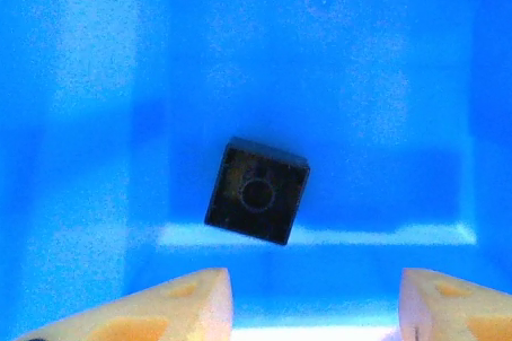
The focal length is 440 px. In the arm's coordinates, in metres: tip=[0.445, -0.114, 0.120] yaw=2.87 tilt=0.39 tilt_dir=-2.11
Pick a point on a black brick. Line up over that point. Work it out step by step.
Black brick: pixel (256, 192)
Where the gripper would land: (292, 203)
Offset right in the picture: about -0.013 m
Offset up in the picture: about 0.005 m
Picture right, in the arm's axes = (cos(yaw), sin(yaw)) = (cos(2.87), sin(2.87)) = (-0.963, 0.268)
Picture up, in the arm's axes = (-sin(yaw), cos(yaw)) = (-0.268, -0.963)
Move = offset right * picture right + offset up * picture up = -0.013 * (-0.963, 0.268) + 0.005 * (-0.268, -0.963) = (0.011, -0.008) m
New position = tip + move = (0.445, -0.114) + (0.011, -0.008) = (0.456, -0.122) m
Distance to move = sqrt(0.011^2 + (-0.008)^2) = 0.014 m
Already lined up (within 0.02 m)? 0.014 < 0.02, so yes
